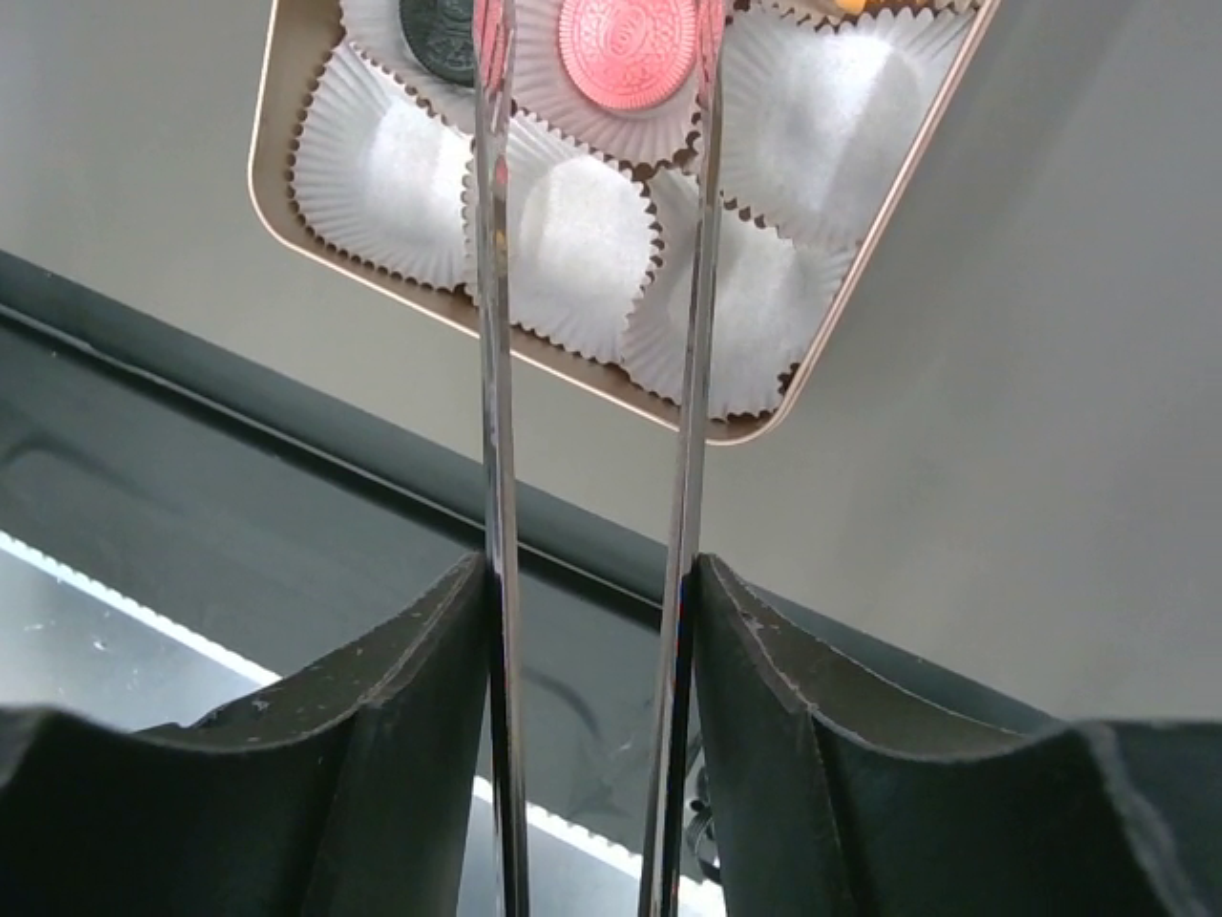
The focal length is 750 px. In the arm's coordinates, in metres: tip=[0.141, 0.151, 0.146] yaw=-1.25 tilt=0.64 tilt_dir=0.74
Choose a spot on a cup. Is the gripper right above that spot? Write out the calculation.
Cup: at (659, 140)
Spot straight below the gripper: (705, 416)
Offset right in the picture ≈ -0.013 m
Offset up in the picture ≈ 0.092 m
Picture right, in the arm's axes = (cos(yaw), sin(yaw)) = (cos(-1.25), sin(-1.25)) = (0.315, -0.949)
Picture up, in the arm's axes = (-sin(yaw), cos(yaw)) = (0.949, 0.315)
Move = offset right × picture right + offset up × picture up = -0.013 × (0.315, -0.949) + 0.092 × (0.949, 0.315) = (0.083, 0.041) m
Target = tip + move = (0.141, 0.151) + (0.083, 0.041) = (0.224, 0.192) m
Distance to move = √(0.083² + 0.041²) = 0.093 m
Lined up (within 0.02 m)? 0.093 ≥ 0.02, so no
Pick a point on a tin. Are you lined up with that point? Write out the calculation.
Tin: at (260, 182)
Spot straight below the gripper: (705, 416)
Offset right in the picture ≈ -0.136 m
Offset up in the picture ≈ 0.079 m
Picture right, in the arm's axes = (cos(yaw), sin(yaw)) = (cos(-1.25), sin(-1.25)) = (0.315, -0.949)
Picture up, in the arm's axes = (-sin(yaw), cos(yaw)) = (0.949, 0.315)
Move = offset right × picture right + offset up × picture up = -0.136 × (0.315, -0.949) + 0.079 × (0.949, 0.315) = (0.032, 0.154) m
Target = tip + move = (0.141, 0.151) + (0.032, 0.154) = (0.173, 0.305) m
Distance to move = √(0.032² + 0.154²) = 0.157 m
Lined up (within 0.02 m)? 0.157 ≥ 0.02, so no
